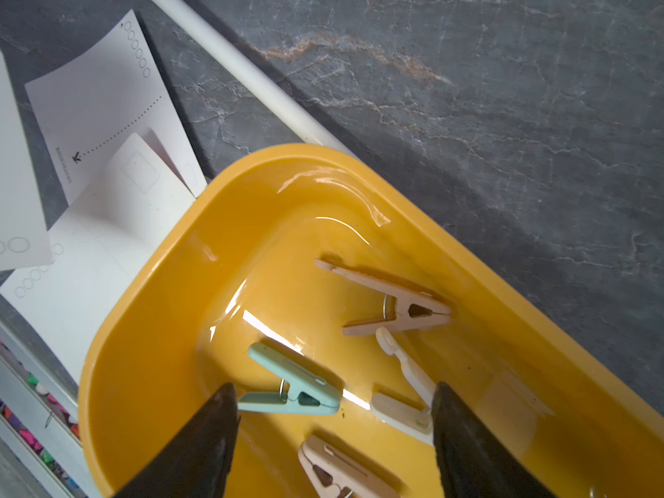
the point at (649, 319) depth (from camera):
14.7 centimetres.
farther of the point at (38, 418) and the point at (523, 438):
The point at (38, 418).
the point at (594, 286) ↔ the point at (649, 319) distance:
2.9 centimetres.
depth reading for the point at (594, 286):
15.1 centimetres.
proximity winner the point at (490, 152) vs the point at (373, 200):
The point at (373, 200).
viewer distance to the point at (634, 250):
14.9 centimetres.
